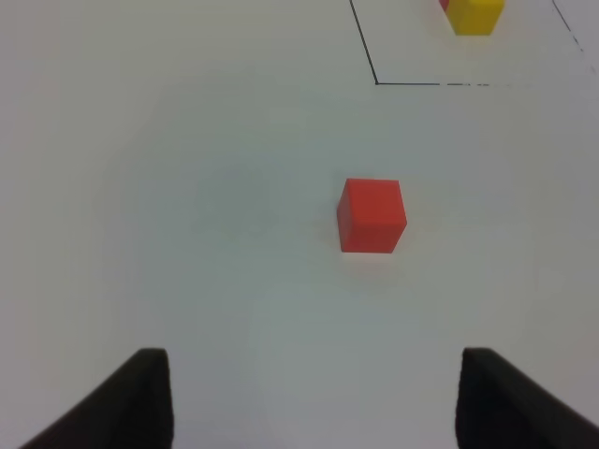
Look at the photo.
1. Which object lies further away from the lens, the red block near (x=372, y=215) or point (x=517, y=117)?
point (x=517, y=117)
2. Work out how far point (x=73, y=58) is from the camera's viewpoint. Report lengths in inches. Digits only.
19.5
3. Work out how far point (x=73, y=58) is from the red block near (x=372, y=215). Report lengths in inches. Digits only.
12.0
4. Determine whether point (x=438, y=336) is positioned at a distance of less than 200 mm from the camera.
No.
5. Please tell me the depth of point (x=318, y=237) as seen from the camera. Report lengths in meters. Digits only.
0.412
